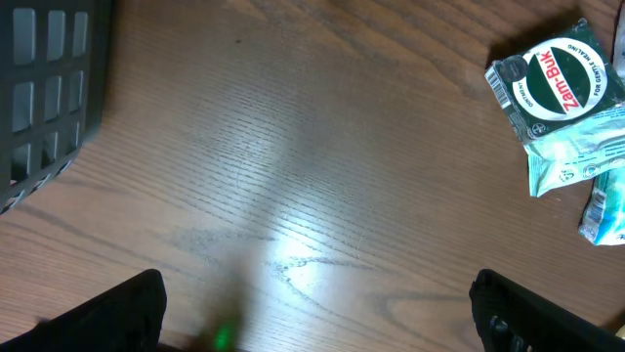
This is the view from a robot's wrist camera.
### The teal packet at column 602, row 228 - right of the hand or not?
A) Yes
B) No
A) Yes

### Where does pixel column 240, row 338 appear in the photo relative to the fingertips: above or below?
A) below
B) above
A) below

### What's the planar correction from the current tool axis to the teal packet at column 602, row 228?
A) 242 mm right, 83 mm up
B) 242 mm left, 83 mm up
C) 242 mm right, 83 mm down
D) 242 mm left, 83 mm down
C) 242 mm right, 83 mm down

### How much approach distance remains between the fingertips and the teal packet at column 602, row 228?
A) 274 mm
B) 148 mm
B) 148 mm

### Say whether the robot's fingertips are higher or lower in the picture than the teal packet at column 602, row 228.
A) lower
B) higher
A) lower

